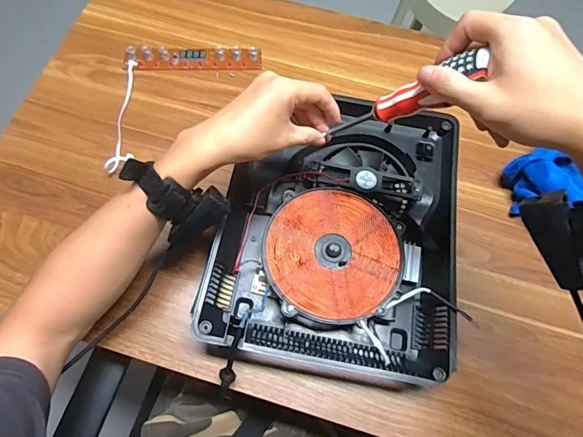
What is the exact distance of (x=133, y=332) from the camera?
19.01 inches

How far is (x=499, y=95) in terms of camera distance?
289 mm

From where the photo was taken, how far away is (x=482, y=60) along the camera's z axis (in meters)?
0.308

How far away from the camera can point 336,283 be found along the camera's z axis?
0.465m

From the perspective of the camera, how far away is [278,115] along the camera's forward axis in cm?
39.4

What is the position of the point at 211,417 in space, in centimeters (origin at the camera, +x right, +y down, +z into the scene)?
(-10.9, 27.2, 56.7)

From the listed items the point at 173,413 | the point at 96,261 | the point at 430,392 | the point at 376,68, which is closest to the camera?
the point at 96,261

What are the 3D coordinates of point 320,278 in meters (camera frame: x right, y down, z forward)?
(0.032, 0.066, 0.467)

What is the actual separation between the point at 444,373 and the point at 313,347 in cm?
13.7

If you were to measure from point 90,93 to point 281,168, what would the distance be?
12.58 inches

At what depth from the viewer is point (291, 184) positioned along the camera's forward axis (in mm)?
529

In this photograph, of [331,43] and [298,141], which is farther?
[331,43]

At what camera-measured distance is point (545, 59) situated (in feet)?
0.906

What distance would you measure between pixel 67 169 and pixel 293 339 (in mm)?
380

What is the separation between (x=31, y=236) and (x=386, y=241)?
0.441 metres

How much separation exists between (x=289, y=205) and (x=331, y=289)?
109 mm

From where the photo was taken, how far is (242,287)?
0.489 meters

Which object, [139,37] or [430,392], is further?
[139,37]

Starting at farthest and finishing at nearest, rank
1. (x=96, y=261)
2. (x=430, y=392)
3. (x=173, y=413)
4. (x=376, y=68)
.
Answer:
(x=376, y=68), (x=173, y=413), (x=430, y=392), (x=96, y=261)

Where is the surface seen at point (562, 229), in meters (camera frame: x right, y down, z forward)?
(0.196, 0.008, 0.313)

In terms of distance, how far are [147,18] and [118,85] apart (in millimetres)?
131

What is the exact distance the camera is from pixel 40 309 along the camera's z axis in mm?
358
